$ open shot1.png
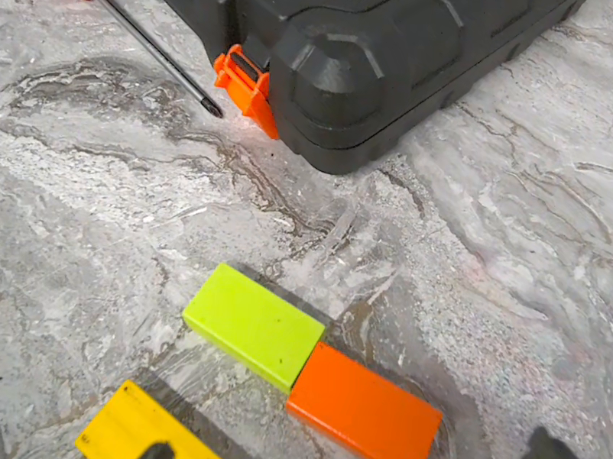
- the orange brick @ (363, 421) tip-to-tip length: 6 centimeters
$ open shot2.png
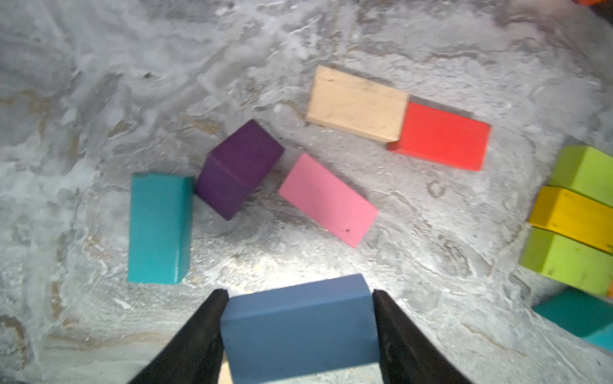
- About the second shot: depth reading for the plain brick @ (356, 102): 13 centimeters
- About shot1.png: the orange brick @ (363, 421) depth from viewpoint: 21 centimeters
